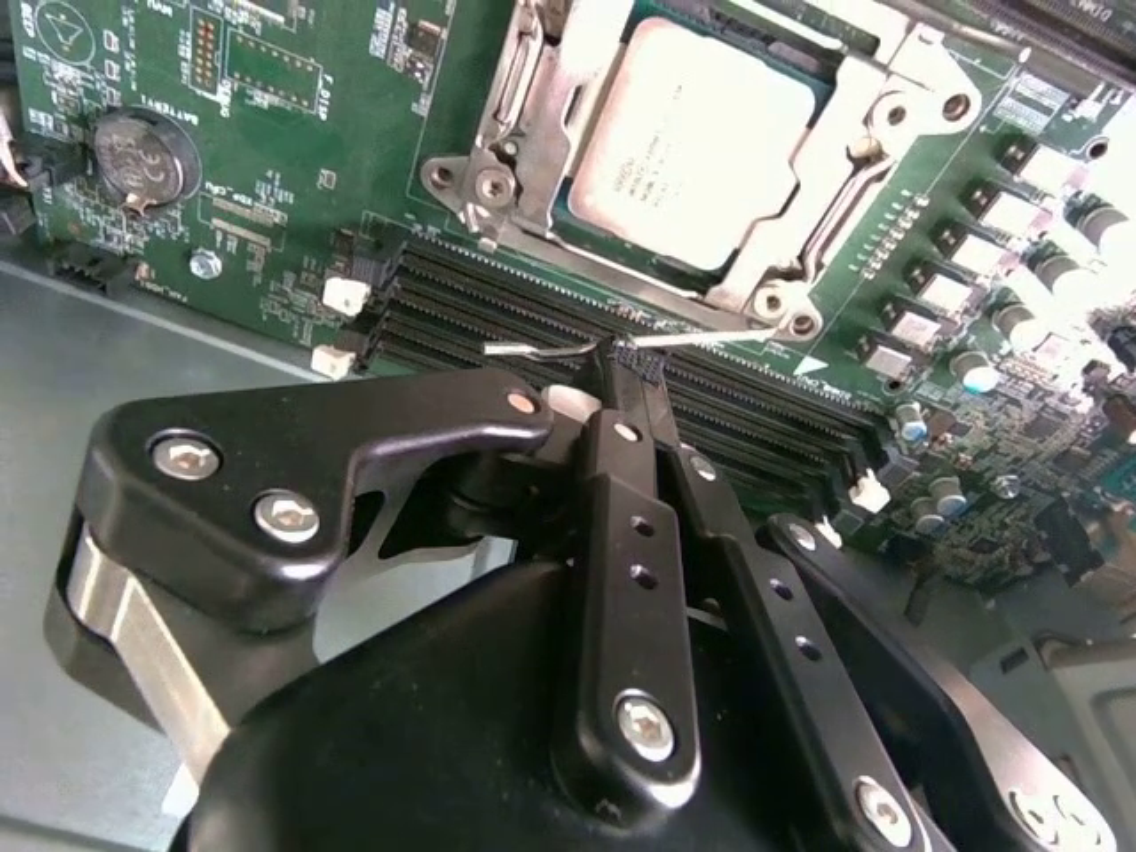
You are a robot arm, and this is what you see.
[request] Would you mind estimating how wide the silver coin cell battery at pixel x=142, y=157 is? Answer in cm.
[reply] 2.3 cm
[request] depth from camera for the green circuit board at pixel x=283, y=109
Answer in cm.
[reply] 15.5 cm
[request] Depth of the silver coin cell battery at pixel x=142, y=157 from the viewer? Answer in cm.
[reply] 15.9 cm
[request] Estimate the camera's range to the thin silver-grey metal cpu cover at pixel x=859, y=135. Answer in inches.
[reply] 5.6 in
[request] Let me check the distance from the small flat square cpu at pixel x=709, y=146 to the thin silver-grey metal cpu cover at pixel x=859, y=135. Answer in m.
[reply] 0.031 m
